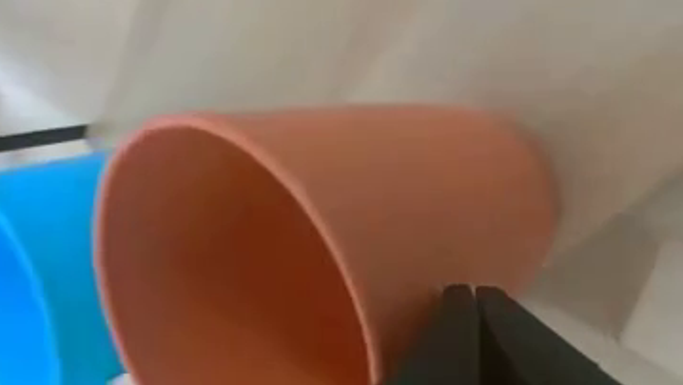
What's the camera-distance offset of the spot at pixel (67, 222) beyond the spot at pixel (611, 54)?
Answer:
2.3 in
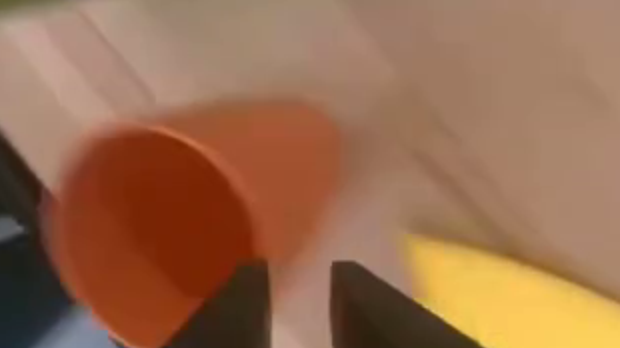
What's the camera-distance offset of the spot at pixel (615, 309) beyond the spot at pixel (143, 143)?
Answer:
1.6 in
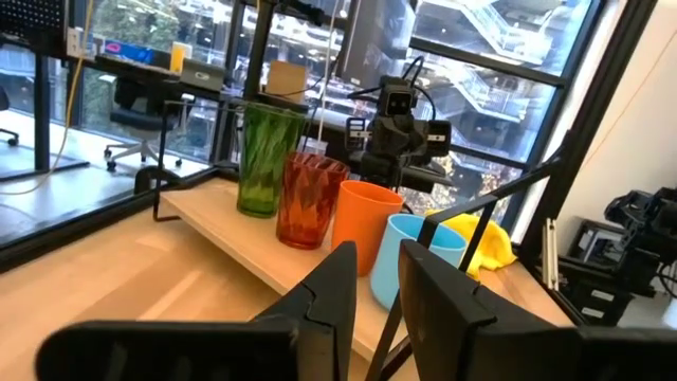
What's the camera-distance offset of the spot at pixel (501, 146) beyond the spot at pixel (659, 61)?
Answer:
29.3 in
